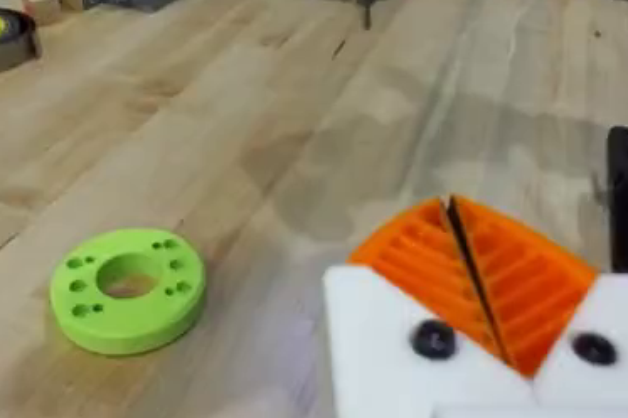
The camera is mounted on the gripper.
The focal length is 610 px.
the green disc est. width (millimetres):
86
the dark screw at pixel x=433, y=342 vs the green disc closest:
dark screw
